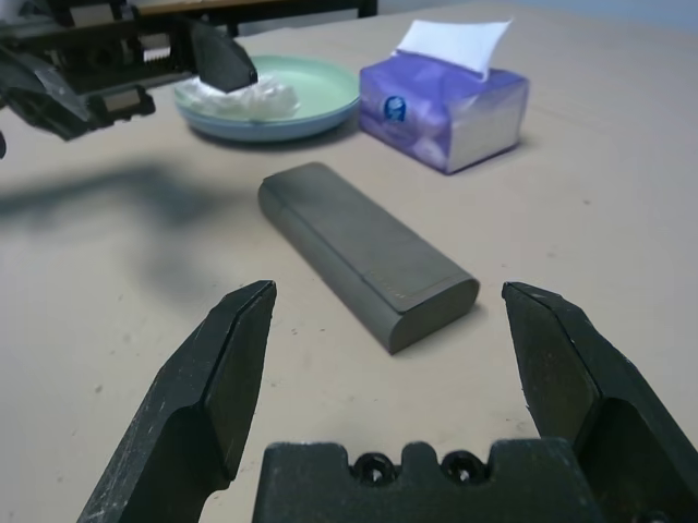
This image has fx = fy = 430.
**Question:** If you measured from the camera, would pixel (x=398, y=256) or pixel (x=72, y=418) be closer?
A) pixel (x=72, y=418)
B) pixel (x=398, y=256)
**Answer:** A)

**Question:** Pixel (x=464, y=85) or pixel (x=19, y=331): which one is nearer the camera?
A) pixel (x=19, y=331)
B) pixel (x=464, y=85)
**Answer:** A)

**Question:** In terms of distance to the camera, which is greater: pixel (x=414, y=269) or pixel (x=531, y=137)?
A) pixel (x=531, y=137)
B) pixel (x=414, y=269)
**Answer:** A)

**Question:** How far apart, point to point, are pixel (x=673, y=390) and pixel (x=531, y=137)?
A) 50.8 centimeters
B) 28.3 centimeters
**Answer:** B)

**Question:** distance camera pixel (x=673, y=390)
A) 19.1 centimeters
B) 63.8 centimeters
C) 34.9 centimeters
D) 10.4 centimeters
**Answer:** A)

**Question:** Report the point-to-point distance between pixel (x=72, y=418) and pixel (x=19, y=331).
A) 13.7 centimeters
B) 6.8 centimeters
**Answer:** B)

